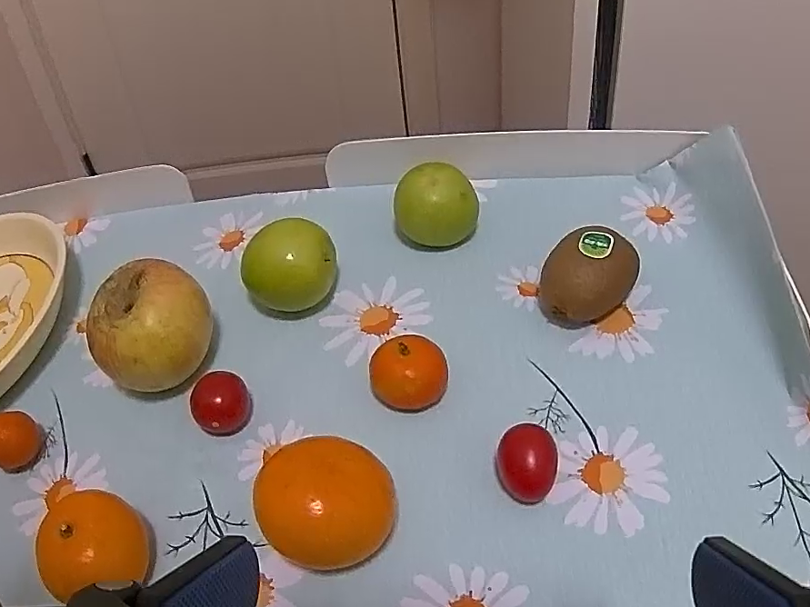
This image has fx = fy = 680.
For a vector drawn from the kiwi located at x=588, y=275 to the big yellowish apple located at x=149, y=324 in image coordinates, does its horizontal component point right or left? -> left
Someone behind the camera has a finger on the big yellowish apple located at x=149, y=324. Should I tell them to slide it left or right to reach the kiwi located at x=588, y=275? -> right
Suppose two copies of the cream plate located at x=46, y=251 slid sideways at the same speed in opposite directions. Which way, right or left, is the one that exits the photo first going? -> left
To move the cream plate located at x=46, y=251 off the picture by the shortest route, should it be slid right or left? -> left
